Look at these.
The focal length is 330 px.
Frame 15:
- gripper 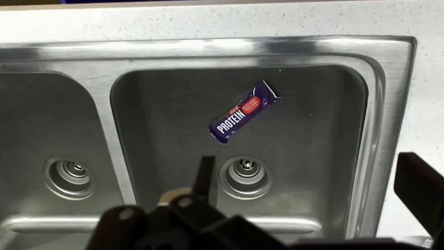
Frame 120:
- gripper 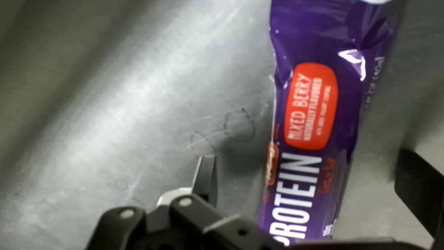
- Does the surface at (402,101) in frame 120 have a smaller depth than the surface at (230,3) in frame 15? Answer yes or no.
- Yes.
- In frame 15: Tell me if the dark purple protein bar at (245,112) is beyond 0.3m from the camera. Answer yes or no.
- Yes.
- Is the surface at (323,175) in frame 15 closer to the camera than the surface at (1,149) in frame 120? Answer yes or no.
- No.
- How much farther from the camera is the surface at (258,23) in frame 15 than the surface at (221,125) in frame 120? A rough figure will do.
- 0.24m.
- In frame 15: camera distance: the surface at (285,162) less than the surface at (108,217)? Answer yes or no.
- No.
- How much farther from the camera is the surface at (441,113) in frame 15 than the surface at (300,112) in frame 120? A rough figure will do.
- 0.30m.
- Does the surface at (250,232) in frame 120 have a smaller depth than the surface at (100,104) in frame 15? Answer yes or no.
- Yes.
